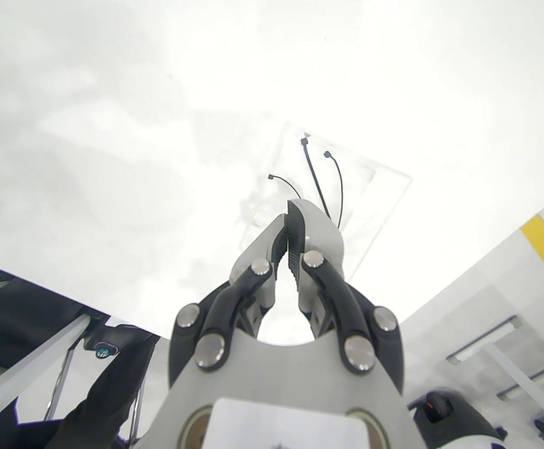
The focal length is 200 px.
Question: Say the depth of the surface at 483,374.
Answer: Roughly 1343 millimeters from the viewpoint.

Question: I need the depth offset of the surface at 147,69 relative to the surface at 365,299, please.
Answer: The gap is 61 millimeters.

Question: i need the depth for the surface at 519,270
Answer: 982 millimeters from the camera.

